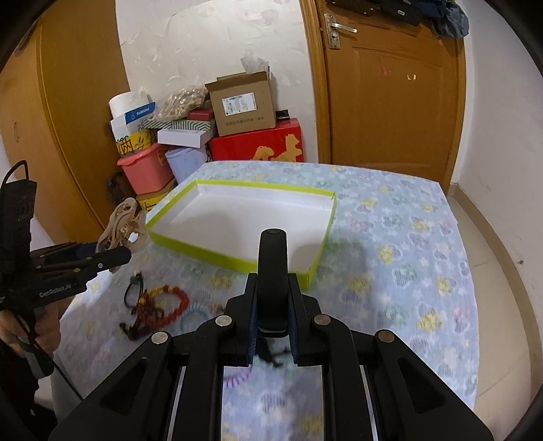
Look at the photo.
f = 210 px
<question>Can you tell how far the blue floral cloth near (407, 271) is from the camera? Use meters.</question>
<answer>0.209</answer>
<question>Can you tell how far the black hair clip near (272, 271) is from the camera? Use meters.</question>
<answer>0.100</answer>
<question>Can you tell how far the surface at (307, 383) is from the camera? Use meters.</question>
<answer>0.145</answer>
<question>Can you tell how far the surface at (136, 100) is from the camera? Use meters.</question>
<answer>0.693</answer>
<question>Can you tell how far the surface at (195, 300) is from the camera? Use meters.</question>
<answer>0.228</answer>
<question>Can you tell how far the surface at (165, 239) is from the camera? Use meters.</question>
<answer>0.286</answer>
